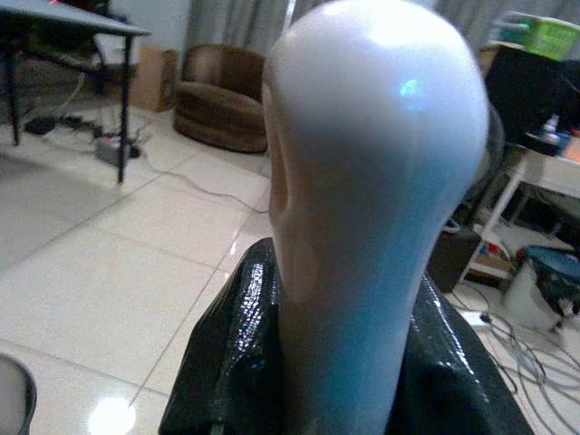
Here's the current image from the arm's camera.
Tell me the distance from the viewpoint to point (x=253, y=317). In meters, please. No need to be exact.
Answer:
0.06 meters
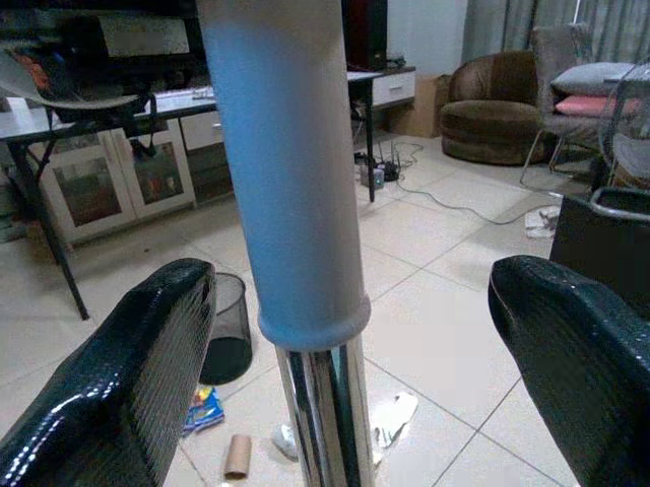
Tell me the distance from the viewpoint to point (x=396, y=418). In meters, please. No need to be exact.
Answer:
1.02 meters
